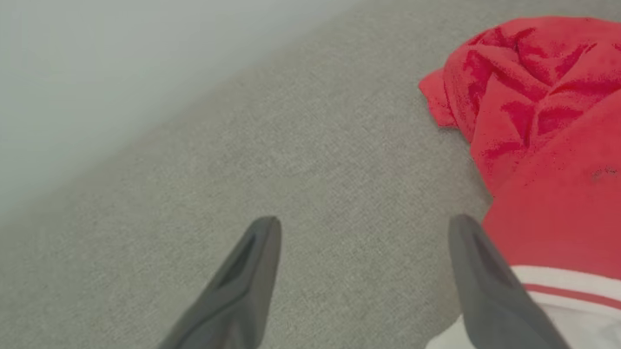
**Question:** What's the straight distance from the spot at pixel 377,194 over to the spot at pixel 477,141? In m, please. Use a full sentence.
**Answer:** As the crow flies, the spot at pixel 377,194 to the spot at pixel 477,141 is 0.080 m.

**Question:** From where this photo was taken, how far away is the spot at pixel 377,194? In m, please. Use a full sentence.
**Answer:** The camera sees the spot at pixel 377,194 at a depth of 0.294 m.

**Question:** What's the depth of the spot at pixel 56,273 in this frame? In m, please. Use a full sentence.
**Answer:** The spot at pixel 56,273 is at a depth of 0.363 m.

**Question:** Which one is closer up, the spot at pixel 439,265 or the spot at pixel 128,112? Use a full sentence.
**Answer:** Between the spot at pixel 439,265 and the spot at pixel 128,112, the one closer to the camera is the spot at pixel 439,265.

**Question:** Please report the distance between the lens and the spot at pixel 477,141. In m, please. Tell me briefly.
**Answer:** The spot at pixel 477,141 sits 0.244 m from the camera.

